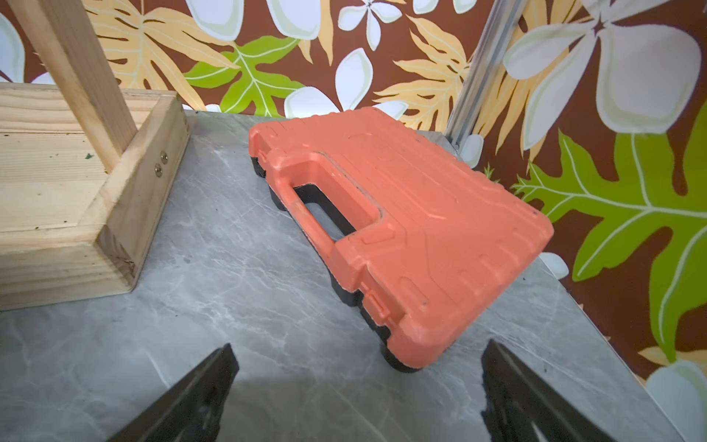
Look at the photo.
The gripper tips — how far from the orange case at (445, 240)?
11.7cm
